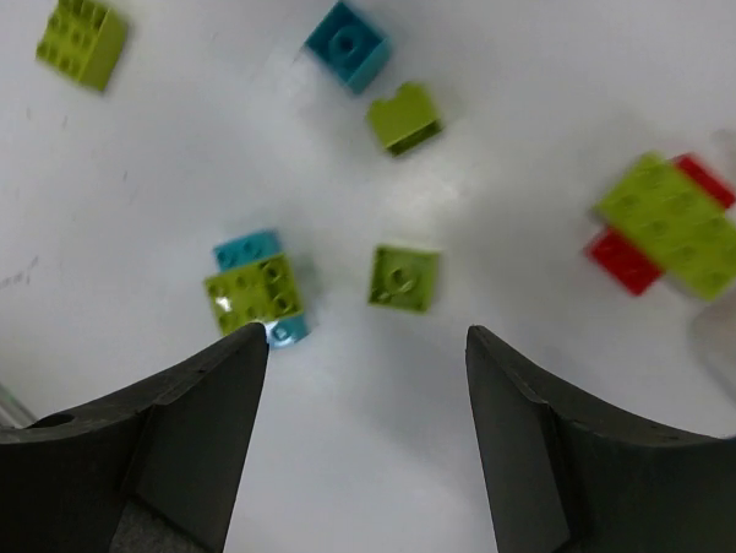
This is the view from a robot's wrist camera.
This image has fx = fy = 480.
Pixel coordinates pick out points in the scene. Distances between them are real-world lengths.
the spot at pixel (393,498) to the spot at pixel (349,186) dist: 0.181 meters.
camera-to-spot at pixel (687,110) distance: 0.226 meters.
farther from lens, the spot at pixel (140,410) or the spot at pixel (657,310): The spot at pixel (657,310).
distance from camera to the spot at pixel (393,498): 0.279 meters.
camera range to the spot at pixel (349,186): 0.264 meters.
